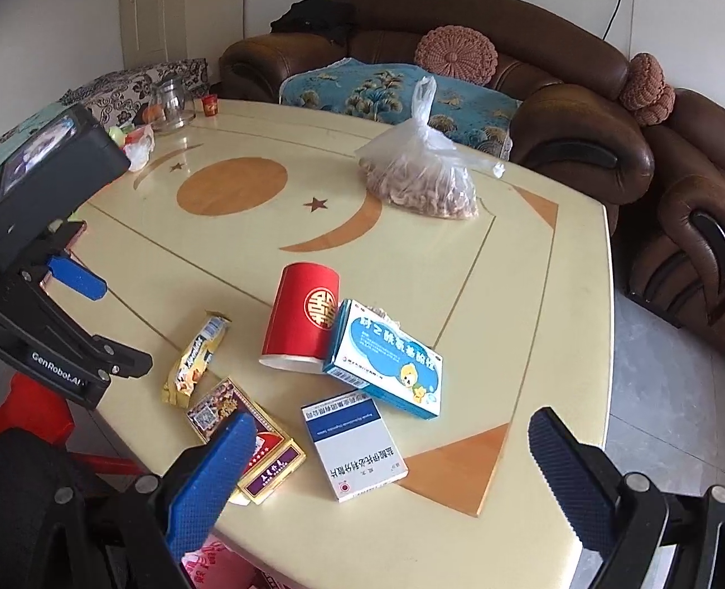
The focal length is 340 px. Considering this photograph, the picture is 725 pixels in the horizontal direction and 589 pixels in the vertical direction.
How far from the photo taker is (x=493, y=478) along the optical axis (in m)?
0.25

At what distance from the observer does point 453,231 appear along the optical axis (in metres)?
0.47

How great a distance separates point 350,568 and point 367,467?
8.8 cm

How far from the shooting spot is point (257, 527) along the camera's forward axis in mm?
220

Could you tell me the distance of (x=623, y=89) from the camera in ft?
3.29

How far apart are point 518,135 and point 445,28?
732 mm

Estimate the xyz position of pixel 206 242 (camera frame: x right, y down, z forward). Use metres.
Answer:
(-0.218, -0.075, 0.441)

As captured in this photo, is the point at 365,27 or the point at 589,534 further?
the point at 365,27

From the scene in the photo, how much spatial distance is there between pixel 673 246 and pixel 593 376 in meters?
0.96

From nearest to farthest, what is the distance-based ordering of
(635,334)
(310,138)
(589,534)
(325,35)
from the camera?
(589,534), (310,138), (635,334), (325,35)

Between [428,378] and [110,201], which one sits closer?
[428,378]

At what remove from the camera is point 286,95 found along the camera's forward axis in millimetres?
1232

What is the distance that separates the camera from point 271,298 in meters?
0.38

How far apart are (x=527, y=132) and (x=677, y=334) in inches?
39.23

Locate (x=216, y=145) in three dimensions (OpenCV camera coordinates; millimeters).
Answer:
(-327, -332, 661)

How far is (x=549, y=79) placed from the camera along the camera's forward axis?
1.13 metres

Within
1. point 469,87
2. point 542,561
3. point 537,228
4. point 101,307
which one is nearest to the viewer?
point 542,561

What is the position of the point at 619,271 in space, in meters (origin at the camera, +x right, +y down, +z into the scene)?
(1.027, -0.111, 1.093)

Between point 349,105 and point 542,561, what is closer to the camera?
point 542,561

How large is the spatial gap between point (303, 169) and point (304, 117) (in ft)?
0.95

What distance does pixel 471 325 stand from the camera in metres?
0.36

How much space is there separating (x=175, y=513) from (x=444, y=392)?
0.28m

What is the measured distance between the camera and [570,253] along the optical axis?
1.512ft
